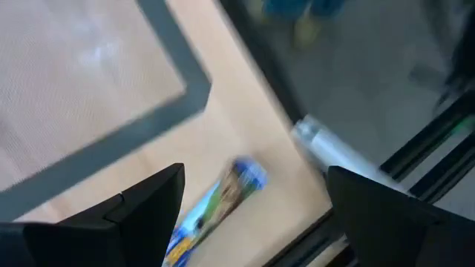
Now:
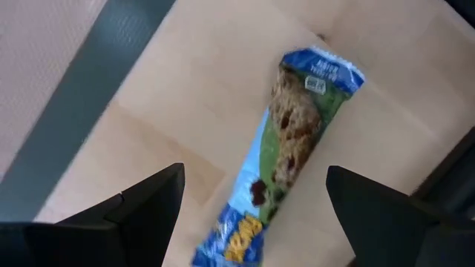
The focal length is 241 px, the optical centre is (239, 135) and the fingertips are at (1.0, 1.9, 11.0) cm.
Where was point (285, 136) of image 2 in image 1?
[223, 199]
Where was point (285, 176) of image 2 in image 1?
[215, 220]
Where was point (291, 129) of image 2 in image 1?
[226, 196]
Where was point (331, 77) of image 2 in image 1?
[253, 176]
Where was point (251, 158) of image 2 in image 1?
[200, 206]
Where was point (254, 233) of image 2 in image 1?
[187, 248]
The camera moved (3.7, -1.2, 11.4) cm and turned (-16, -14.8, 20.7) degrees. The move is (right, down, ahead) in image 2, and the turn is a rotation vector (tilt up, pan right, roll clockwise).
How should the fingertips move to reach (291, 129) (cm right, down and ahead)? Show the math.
In image 1: (226, 196)
Lens distortion: small, but the parallax is too slight for a reliable depth
Depth by eye ≈ 14.3 cm
Right of the camera = (x − centre x) × depth / focal length = (291 − 239) × 14.3 / 241 = 3.1 cm
Down from the camera = (y − centre y) × depth / focal length = (129 − 135) × 14.3 / 241 = -0.4 cm
Offset = (right, down, depth) − fingertips = (3.1, -0.4, 14.3) − (1.0, 1.9, 11.0) = (2.1, -2.3, 3.3) cm
Would closing now pinch that exact spot? no
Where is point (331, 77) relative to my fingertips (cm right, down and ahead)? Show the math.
In image 1: (253, 176)
Lens distortion: small, but the parallax is too slight for a reliable depth
Depth by eye ≈ 13.8 cm
Right of the camera = (x − centre x) × depth / focal length = (331 − 239) × 13.8 / 241 = 5.3 cm
Down from the camera = (y − centre y) × depth / focal length = (77 − 135) × 13.8 / 241 = -3.3 cm
Offset = (right, down, depth) − fingertips = (5.3, -3.3, 13.8) − (1.0, 1.9, 11.0) = (4.3, -5.2, 2.8) cm
Would closing now pinch that exact spot? no
